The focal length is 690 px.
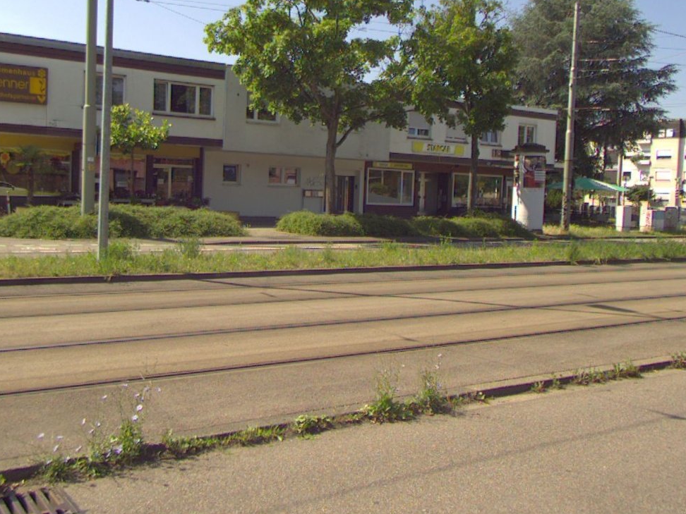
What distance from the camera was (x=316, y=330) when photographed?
311 inches

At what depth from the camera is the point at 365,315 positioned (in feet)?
29.7

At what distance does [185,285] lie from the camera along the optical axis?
10.6 meters

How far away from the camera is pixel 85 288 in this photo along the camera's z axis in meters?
9.81

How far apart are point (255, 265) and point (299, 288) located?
185cm

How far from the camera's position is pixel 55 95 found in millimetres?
26351

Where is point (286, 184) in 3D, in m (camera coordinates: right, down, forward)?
(-3.00, -3.66, 36.07)

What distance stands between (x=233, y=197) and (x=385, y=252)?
20218mm

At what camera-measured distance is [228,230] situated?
2317 centimetres

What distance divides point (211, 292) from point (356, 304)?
7.01 ft

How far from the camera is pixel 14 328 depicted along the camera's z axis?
6.85m

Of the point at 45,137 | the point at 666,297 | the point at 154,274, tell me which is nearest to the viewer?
the point at 154,274

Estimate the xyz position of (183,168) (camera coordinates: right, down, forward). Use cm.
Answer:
(-797, -419, 3366)

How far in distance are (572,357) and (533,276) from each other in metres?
7.20

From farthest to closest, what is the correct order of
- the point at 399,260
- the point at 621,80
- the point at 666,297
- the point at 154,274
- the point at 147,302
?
the point at 621,80 > the point at 399,260 > the point at 666,297 > the point at 154,274 > the point at 147,302

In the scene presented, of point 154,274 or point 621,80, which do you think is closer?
point 154,274

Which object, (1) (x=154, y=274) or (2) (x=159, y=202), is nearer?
(1) (x=154, y=274)

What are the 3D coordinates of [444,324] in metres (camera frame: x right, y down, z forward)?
(1.19, 0.78, 8.74)

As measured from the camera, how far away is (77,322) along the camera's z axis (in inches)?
291

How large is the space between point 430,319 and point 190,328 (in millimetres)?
3218

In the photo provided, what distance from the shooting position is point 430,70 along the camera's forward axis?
31589 millimetres

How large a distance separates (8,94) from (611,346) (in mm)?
24156

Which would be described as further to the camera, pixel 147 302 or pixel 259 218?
pixel 259 218
